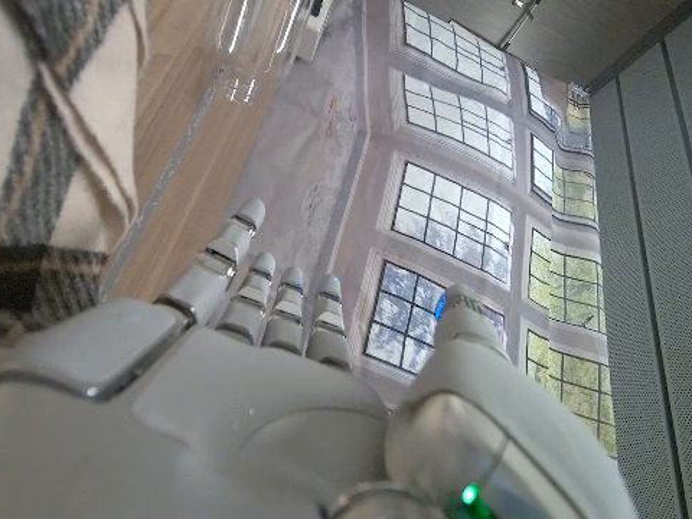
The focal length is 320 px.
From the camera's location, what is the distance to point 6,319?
4.22 inches

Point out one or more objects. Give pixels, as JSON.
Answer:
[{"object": "bottle", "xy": [251, 42]}]

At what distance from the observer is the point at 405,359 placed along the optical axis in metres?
0.557

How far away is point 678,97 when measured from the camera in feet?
4.928

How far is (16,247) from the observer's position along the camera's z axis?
0.118 metres

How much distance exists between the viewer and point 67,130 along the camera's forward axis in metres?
0.119

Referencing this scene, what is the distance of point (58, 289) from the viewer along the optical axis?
149mm

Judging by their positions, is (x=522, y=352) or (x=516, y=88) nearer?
(x=522, y=352)

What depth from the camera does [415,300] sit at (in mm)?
601

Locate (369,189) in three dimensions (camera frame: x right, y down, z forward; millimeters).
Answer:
(45, -130, 659)

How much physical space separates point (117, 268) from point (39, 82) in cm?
15.6

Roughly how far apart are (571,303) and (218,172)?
798mm

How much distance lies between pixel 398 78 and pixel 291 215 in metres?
0.471

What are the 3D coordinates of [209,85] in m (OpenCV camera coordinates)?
(-0.131, -0.153, 0.299)

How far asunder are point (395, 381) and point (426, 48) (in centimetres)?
78.7

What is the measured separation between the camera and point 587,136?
0.986 m

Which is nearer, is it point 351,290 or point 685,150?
point 351,290

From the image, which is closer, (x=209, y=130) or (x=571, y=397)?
(x=209, y=130)
